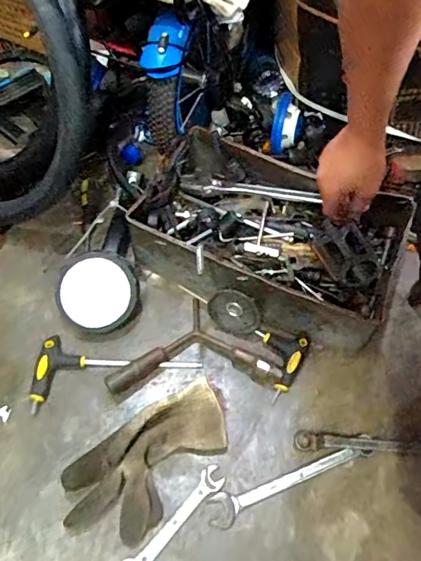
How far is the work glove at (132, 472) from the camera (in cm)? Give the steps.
Edge pixels: (65, 529), (223, 410)
Physical span across the view ~ 22.9 cm
Span in pixels = sqrt((223 - 65)**2 + (529 - 410)**2) = 198 px
Focal length ~ 490 px
Depth = focal length * physical span / span in pixels = 490 * 22.9 / 198 = 56.7 cm
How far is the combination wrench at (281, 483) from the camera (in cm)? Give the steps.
Edge pixels: (210, 523), (367, 440)
Physical span across the view ~ 20.9 cm
Span in pixels = sqrt((367 - 210)**2 + (523 - 440)**2) = 178 px
Depth = focal length * physical span / span in pixels = 490 * 20.9 / 178 = 57.5 cm
